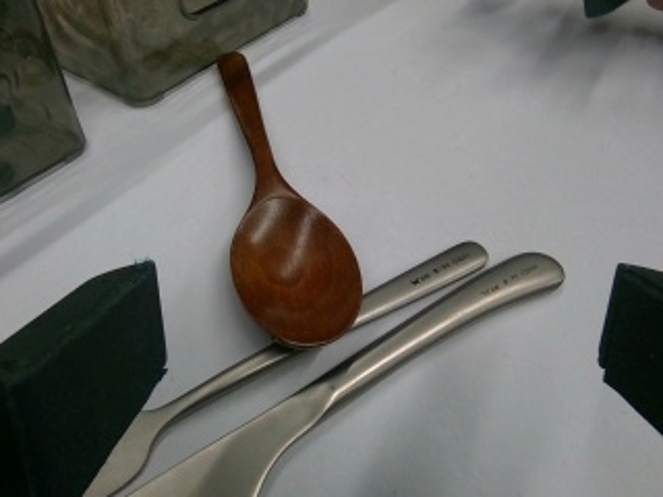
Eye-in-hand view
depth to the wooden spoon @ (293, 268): 15 centimetres
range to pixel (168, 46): 21 centimetres
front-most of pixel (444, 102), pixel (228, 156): Pixel (228, 156)
